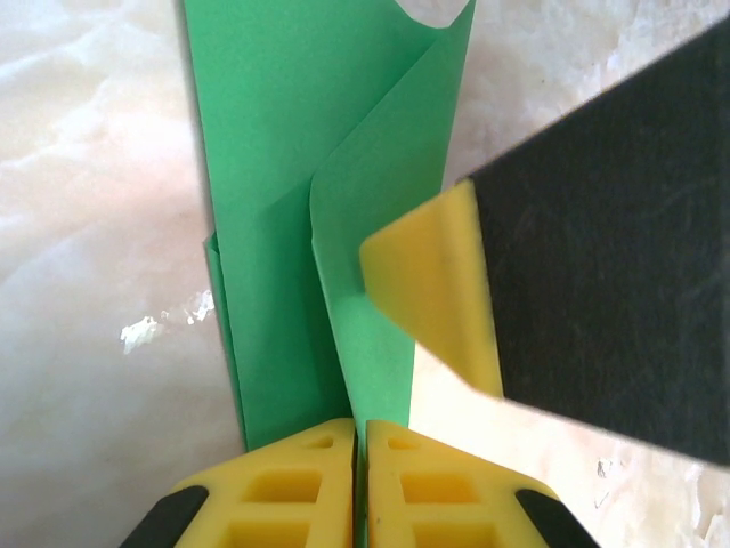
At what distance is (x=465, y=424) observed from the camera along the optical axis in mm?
122

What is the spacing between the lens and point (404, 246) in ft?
0.231

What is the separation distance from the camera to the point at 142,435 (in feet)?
0.252

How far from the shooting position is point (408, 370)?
10.8cm

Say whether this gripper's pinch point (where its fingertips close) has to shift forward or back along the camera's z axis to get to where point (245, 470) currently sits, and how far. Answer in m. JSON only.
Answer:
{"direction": "back", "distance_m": 0.024}

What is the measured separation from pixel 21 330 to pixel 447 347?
0.214 feet

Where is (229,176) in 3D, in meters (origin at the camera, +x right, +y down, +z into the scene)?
(-0.026, -0.020, 0.090)

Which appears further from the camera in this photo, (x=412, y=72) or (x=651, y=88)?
(x=412, y=72)

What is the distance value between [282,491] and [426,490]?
0.024m

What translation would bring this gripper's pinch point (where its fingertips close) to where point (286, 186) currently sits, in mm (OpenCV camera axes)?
(-16, -54, 3)

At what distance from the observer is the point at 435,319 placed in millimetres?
65

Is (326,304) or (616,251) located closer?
(616,251)

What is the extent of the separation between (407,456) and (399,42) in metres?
0.106

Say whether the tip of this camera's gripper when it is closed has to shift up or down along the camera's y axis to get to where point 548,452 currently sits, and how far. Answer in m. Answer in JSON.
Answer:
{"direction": "down", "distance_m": 0.021}

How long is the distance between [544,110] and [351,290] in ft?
0.388

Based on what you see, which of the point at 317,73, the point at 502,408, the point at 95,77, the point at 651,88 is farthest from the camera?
the point at 502,408

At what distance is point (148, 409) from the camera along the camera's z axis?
78 mm

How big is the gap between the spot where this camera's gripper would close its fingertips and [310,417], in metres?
0.012

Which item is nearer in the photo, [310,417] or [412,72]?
[310,417]

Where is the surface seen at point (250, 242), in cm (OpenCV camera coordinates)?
(-2.2, -0.7, 9.1)

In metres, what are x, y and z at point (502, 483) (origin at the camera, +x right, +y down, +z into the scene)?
(0.021, 0.030, 0.066)

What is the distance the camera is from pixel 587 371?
0.167ft

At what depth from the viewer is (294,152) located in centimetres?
9.9

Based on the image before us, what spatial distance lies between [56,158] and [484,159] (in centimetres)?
11.4

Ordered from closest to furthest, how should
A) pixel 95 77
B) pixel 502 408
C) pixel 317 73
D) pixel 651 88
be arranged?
pixel 651 88
pixel 95 77
pixel 317 73
pixel 502 408

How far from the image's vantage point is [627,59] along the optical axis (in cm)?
22.2

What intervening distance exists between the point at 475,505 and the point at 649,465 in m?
0.164
